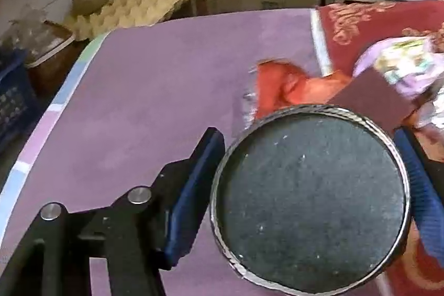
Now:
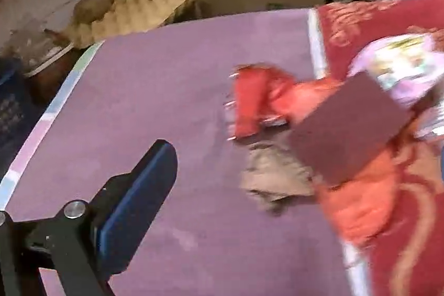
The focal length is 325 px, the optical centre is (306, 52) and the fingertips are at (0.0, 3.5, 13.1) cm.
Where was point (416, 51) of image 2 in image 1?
[418, 51]
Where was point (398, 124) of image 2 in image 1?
[402, 115]
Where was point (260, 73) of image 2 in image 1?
[278, 67]
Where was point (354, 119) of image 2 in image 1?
[366, 110]
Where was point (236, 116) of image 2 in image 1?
[255, 107]
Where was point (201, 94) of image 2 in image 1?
[215, 86]
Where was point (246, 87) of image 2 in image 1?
[266, 81]
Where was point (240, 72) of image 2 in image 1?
[260, 66]
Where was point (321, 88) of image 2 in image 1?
[332, 83]
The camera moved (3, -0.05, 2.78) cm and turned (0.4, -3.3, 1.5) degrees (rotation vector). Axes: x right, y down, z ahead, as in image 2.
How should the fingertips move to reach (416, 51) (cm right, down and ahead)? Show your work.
In image 1: (418, 51)
Lens distortion: small
Without the rotation = (418, 51) rotated by (-0.4, 3.3, -1.5) degrees = (439, 50)
Disparity in x = 439 - 416 = 23 px
Pixels from centre = 439 - 306 = 133 px
Depth = (focal length × move right - pixels from centre × move ahead) / disparity = (325 × 3 - 133 × 2.78) / 23 = (975 - 369.74) / 23 = 605.26 / 23 = 26.3 cm
Right of the camera ≈ 9.3 cm
Down from the camera ≈ -0.1 cm
Offset = (right, down, depth) - fingertips = (9.3, -0.1, 26.3) - (0.0, 3.5, 13.1) = (9.3, -3.6, 13.2) cm
If I closed now, would that point be between the fingertips? no
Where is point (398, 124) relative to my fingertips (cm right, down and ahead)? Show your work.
In image 1: (402, 115)
Lens distortion: small
Without the rotation = (402, 115) rotated by (-0.4, 3.3, -1.5) degrees = (425, 116)
Disparity in x = 425 - 398 = 27 px
Pixels from centre = 425 - 306 = 119 px
Depth = (focal length × move right - pixels from centre × move ahead) / disparity = (325 × 3 - 119 × 2.78) / 27 = (975 - 330.82) / 27 = 644.18 / 27 = 23.9 cm
Right of the camera ≈ 7.1 cm
Down from the camera ≈ 5.6 cm
Offset = (right, down, depth) - fingertips = (7.1, 5.6, 23.9) - (0.0, 3.5, 13.1) = (7.1, 2.1, 10.8) cm
If I closed now, would that point be between the fingertips? no
